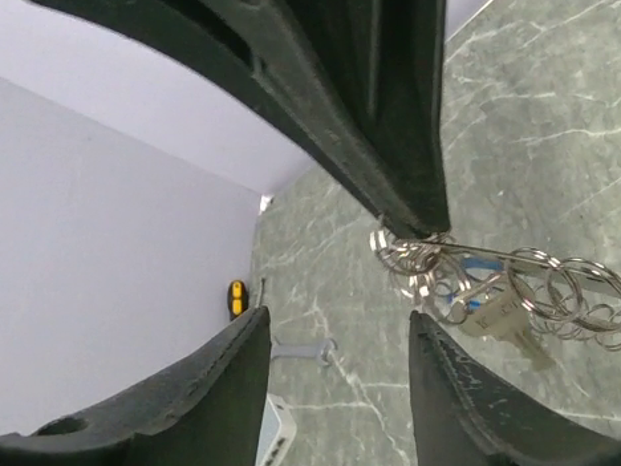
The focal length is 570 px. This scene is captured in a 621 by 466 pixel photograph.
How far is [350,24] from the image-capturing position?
0.504 feet

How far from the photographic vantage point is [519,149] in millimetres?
508

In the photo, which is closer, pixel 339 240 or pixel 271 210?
pixel 339 240

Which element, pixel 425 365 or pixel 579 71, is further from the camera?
pixel 579 71

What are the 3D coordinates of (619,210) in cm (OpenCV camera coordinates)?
(22.4, -1.7, 39.7)

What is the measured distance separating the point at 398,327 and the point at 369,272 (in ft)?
0.312

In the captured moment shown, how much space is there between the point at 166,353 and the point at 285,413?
21.8 cm

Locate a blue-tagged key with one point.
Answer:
[483,263]

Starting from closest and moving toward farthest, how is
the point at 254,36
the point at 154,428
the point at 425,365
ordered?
the point at 154,428, the point at 425,365, the point at 254,36

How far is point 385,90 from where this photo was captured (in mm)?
157

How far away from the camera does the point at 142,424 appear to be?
7.7cm

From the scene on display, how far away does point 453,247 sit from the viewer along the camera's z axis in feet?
0.529

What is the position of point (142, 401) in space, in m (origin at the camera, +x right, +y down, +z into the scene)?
(-0.025, 0.026, 0.088)

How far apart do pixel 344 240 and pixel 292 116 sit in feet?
1.847

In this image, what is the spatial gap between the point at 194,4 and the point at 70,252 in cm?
71.1

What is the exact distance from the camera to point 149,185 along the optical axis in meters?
0.908

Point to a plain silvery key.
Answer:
[502,320]

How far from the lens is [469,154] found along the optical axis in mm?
567

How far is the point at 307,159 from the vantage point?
0.950m
